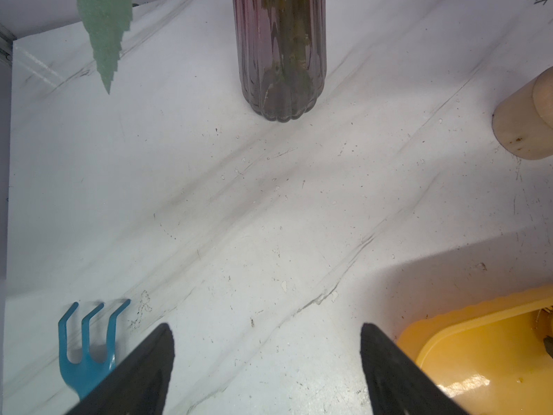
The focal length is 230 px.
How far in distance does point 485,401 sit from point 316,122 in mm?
320

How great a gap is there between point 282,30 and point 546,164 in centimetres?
32.3

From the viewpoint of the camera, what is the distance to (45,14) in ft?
1.167

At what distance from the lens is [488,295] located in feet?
0.828

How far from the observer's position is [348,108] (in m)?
0.298

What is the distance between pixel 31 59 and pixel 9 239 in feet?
0.845

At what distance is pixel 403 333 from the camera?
242 mm

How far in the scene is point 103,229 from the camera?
29.2 cm

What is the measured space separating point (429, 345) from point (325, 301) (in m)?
0.098

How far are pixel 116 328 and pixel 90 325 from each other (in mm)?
33

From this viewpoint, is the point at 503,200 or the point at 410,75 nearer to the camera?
the point at 503,200

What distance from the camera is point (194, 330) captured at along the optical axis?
264 mm

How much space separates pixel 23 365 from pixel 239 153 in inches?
13.77

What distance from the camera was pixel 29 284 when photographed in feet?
0.941

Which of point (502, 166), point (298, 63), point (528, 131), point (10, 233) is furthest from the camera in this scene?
point (10, 233)

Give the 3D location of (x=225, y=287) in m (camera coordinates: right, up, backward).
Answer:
(-0.059, -0.086, -0.270)

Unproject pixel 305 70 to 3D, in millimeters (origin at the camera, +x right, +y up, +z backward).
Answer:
(29, 132, -239)

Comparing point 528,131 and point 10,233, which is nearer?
point 528,131

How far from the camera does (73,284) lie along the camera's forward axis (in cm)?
28.3

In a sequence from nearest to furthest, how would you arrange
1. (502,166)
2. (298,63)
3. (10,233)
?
(298,63), (502,166), (10,233)

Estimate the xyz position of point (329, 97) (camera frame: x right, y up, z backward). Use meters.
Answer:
(0.068, 0.133, -0.303)

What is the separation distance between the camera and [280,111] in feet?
0.896
